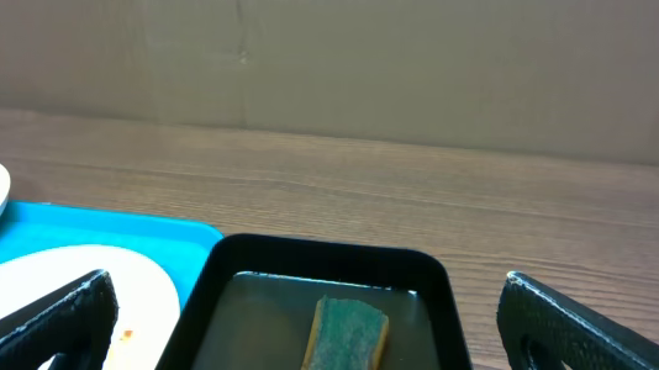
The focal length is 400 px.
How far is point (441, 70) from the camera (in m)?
0.572
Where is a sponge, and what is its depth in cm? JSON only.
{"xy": [348, 334], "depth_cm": 27.0}
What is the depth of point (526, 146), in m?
0.604
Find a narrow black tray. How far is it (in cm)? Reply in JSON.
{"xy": [268, 275], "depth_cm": 34.8}
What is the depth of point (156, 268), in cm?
32.6
